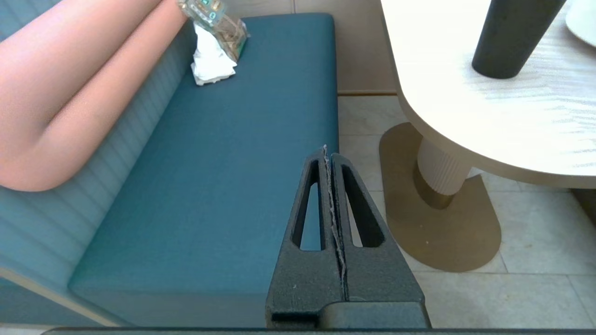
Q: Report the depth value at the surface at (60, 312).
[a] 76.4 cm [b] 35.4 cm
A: [a] 76.4 cm
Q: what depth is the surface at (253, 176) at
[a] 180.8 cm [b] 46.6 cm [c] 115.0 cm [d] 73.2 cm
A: [d] 73.2 cm
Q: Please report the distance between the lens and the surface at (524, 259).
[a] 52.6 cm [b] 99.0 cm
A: [b] 99.0 cm
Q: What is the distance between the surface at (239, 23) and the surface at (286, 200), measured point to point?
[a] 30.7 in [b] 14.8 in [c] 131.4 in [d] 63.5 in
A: [a] 30.7 in
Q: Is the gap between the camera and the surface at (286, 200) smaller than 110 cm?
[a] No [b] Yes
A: [b] Yes
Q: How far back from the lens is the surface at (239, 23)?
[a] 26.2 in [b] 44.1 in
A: [b] 44.1 in
